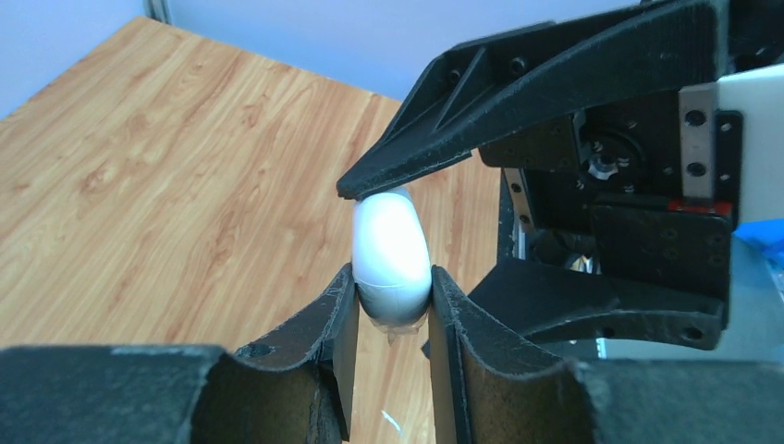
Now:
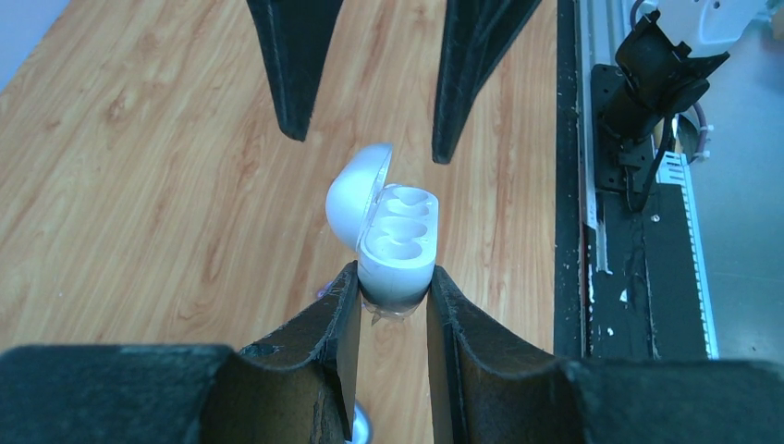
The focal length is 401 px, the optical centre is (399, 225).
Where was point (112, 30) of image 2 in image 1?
[103, 104]
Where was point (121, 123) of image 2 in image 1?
[96, 194]
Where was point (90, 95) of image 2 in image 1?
[68, 163]
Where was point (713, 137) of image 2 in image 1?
hidden
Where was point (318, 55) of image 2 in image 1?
moved
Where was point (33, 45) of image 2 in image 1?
[17, 106]
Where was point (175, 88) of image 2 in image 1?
[158, 169]
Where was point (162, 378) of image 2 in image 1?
on the gripper
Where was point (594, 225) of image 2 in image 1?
hidden
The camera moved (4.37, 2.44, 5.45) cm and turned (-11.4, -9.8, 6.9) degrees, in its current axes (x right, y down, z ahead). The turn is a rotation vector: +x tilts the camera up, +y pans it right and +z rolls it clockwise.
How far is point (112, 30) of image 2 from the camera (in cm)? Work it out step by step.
In image 1: (103, 104)
Lens distortion: small
Corrected for the turn = (103, 104) rotated by (11.4, 9.8, -6.9) degrees = (166, 62)
Disparity in x = 166 − 112 = 54 px
Pixels from centre = 166 − 399 = -233 px
Depth = (focal length × move right − pixels from centre × move ahead) / disparity = (401 × 4.37 − (-233) × 5.45) / 54 = (1752.37 − (-1269.85)) / 54 = 3022.22 / 54 = 56.0 cm
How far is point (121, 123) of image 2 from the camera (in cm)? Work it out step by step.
In image 1: (96, 194)
Lens distortion: small
Corrected for the turn = (96, 194) rotated by (11.4, 9.8, -6.9) degrees = (180, 150)
Disparity in x = 180 − 121 = 59 px
Pixels from centre = 180 − 399 = -219 px
Depth = (focal length × move right − pixels from centre × move ahead) / disparity = (401 × 4.37 − (-219) × 5.45) / 59 = (1752.37 − (-1193.55)) / 59 = 2945.92 / 59 = 49.9 cm
